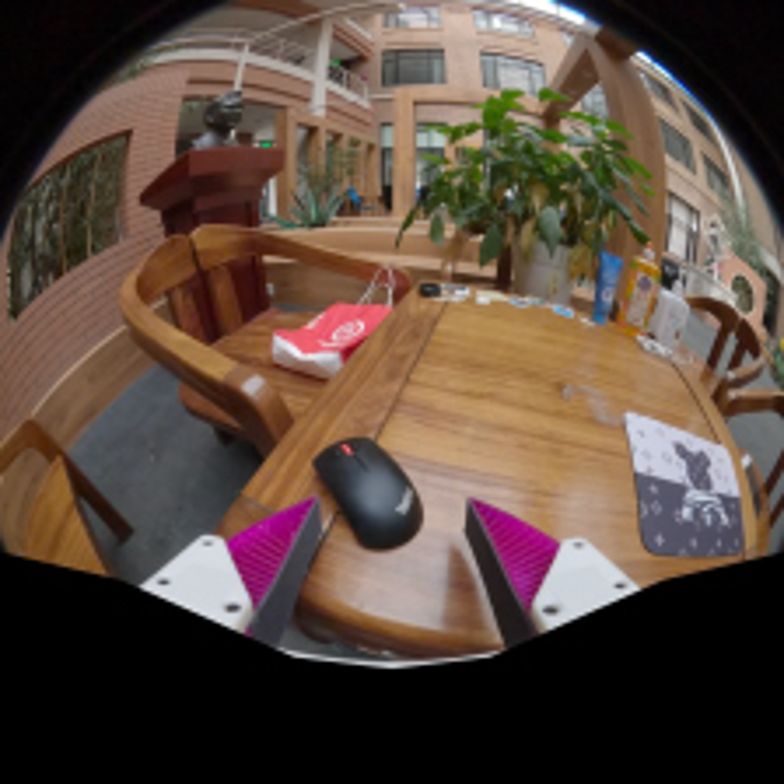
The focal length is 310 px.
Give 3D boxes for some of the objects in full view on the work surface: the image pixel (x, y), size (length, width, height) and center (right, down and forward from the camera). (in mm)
- black computer mouse: [383, 509]; [91, 51, 26]; [-17, 74, 217] mm

